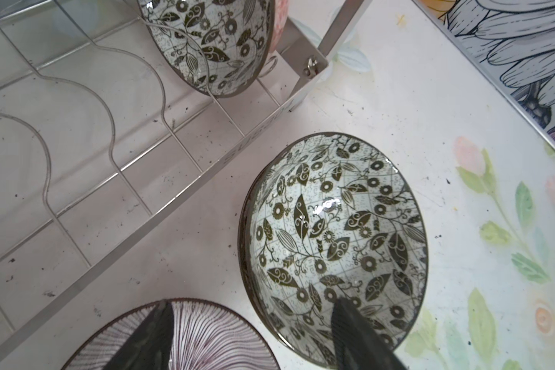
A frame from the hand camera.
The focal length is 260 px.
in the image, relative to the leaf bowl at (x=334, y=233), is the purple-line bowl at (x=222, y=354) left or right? left
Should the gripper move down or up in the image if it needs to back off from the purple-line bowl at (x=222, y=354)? up
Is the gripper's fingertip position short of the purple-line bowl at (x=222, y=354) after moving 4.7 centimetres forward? no
